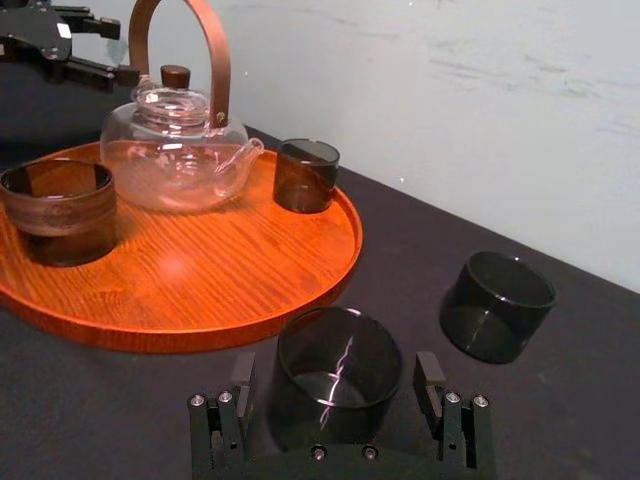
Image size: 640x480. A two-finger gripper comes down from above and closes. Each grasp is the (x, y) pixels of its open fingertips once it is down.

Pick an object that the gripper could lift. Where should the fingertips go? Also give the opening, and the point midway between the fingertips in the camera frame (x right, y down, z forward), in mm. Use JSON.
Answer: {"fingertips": [[444, 278], [551, 336]], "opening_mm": 87, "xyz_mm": [134, 46, 304]}

